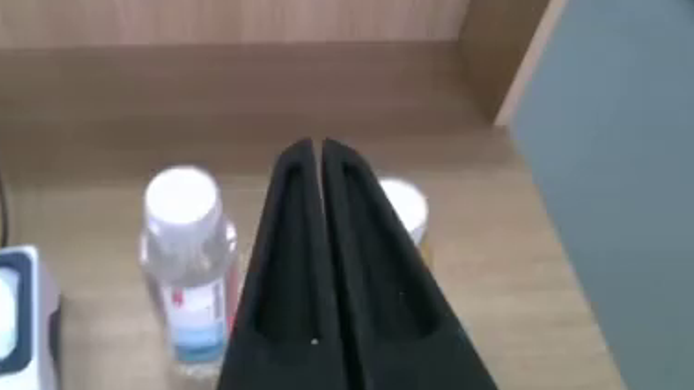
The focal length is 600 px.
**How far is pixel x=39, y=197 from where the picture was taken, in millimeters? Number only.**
522

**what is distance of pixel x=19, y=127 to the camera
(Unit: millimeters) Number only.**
569

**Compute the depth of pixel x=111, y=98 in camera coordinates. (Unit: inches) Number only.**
24.2

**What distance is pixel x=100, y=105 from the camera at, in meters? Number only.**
0.605

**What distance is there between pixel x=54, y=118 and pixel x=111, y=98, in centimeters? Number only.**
6.3

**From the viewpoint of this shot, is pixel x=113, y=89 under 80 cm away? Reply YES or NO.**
YES.

